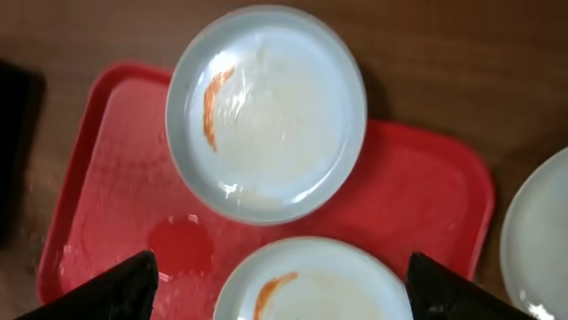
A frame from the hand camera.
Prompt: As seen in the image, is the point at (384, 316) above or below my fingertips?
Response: below

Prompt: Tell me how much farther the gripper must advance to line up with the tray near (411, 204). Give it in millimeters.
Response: 137

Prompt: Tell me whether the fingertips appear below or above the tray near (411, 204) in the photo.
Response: below

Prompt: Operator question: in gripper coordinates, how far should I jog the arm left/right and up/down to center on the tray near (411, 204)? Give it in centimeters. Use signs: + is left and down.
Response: -11.1, 6.7

